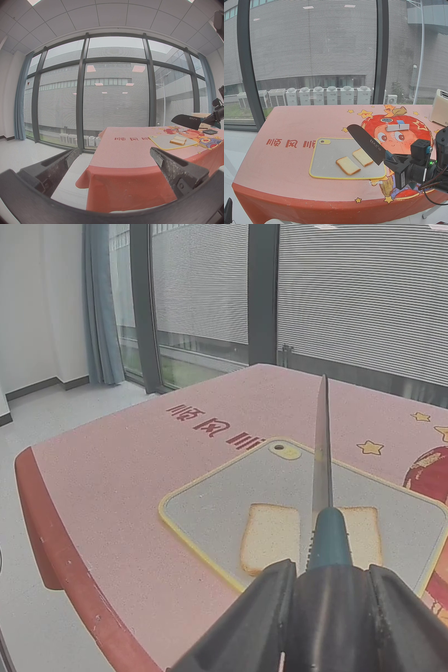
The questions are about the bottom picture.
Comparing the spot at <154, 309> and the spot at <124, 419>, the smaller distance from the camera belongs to the spot at <124, 419>.
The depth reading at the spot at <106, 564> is 10 inches.
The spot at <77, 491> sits 14 inches from the camera.
